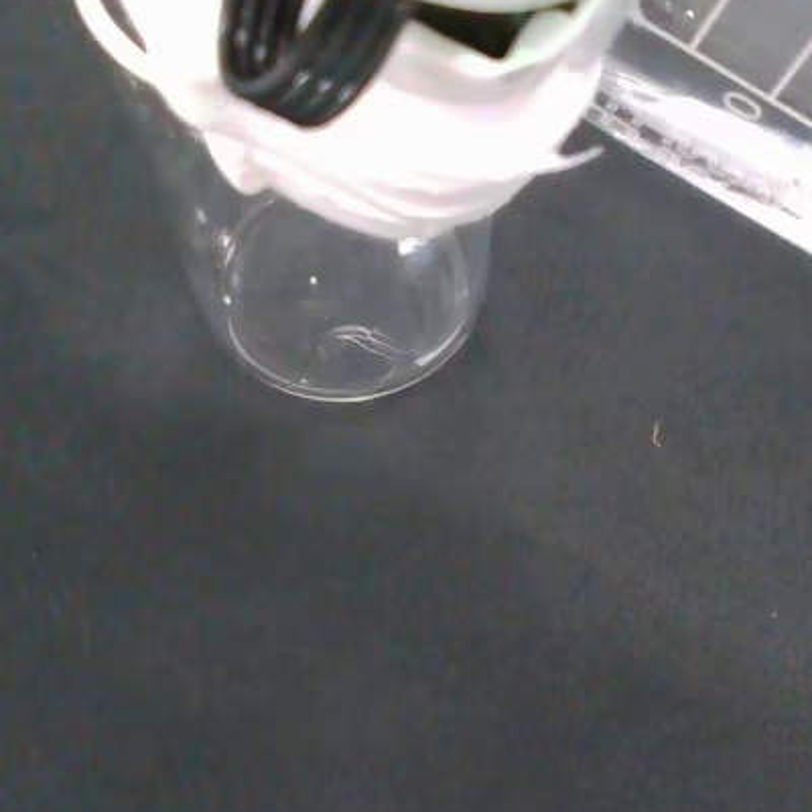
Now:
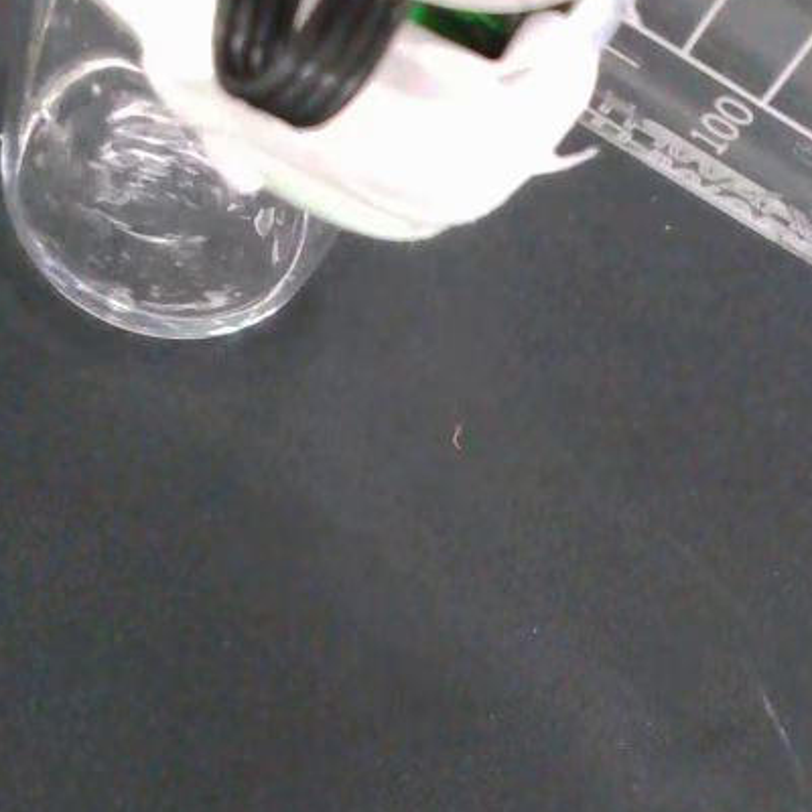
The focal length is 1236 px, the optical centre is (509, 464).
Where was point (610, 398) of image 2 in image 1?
out of view
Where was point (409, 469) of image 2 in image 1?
[609, 476]
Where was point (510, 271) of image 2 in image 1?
[686, 266]
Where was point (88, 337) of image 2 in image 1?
[289, 414]
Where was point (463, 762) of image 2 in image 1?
[715, 759]
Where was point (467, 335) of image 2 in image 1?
[651, 337]
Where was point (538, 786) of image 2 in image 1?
[806, 777]
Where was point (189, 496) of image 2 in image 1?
[398, 537]
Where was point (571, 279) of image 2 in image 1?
[754, 259]
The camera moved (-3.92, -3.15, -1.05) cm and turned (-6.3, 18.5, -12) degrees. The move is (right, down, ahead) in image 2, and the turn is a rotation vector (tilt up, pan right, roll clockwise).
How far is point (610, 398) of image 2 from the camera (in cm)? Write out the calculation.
Same point in image 1: out of view, so can't triangulate
Depth ~ 29.2 cm
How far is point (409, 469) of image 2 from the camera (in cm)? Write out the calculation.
Same point in image 1: (609, 476)
Lens distortion: small
With the camera's turn undone = (609, 476) rotated by (6.3, -18.5, 12) degrees = (216, 316)
Disparity in x = 216 - 409 = -193 px
Pixels from centre = 216 - 509 = -293 px
Depth = (focal length * move right - pixels from centre * move ahead) / disparity = (1236 * (-3.92) - (-293) * (-1.05)) / (-193) = (-4845.12 - 307.65) / (-193) = -5152.77 / (-193) = 26.7 cm
